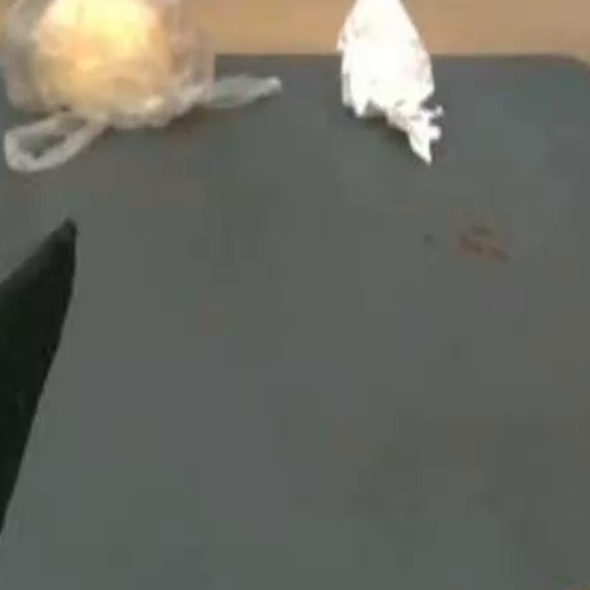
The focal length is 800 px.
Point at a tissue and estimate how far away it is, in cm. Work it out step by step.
Position in the image: (384, 68)
Edges: (341, 80), (429, 60)
Apparent size = √((429 − 341)² + (80 − 60)²) = 90 px
Real size ≈ 5.2 cm
Depth = focal length × real size / apparent size = 800 × 5.2 / 90 = 46.2 cm
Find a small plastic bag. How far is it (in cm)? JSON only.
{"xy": [105, 51], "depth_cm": 40.8}
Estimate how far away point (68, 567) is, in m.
0.203
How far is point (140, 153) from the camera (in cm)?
39.9
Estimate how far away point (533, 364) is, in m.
0.292
